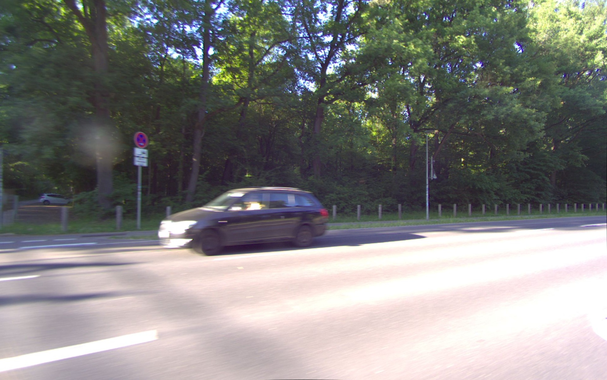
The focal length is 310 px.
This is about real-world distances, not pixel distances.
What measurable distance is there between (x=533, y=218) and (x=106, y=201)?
21767 mm

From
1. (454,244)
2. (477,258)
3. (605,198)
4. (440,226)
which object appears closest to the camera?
(477,258)

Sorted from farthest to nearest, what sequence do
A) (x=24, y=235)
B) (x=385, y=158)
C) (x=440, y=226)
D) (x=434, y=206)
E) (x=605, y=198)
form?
(x=605, y=198) → (x=385, y=158) → (x=434, y=206) → (x=440, y=226) → (x=24, y=235)

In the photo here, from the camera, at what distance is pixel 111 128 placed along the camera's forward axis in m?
13.1

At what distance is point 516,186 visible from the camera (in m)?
29.8

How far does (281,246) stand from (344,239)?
2.06 m

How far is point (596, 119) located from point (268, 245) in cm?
4126

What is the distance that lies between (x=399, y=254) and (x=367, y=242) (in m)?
1.54

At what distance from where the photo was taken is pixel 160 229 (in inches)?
460

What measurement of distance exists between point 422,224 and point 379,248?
5960mm

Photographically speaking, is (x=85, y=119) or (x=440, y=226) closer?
(x=440, y=226)

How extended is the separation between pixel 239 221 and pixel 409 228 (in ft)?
23.2

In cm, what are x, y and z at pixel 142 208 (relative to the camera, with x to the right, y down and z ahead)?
(-878, 84, 1669)

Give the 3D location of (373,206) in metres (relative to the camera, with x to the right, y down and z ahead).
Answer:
(4.54, 0.91, 20.98)

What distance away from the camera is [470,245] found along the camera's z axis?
837 centimetres

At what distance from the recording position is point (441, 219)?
50.4 feet

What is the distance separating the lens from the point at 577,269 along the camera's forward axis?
20.3 feet

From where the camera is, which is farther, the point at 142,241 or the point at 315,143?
the point at 315,143

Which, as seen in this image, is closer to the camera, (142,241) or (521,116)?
(142,241)

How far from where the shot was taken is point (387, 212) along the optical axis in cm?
1998

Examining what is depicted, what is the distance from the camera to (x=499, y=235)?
1039cm

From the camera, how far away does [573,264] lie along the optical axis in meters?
6.63

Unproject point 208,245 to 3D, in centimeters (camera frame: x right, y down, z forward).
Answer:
(-242, 126, 773)
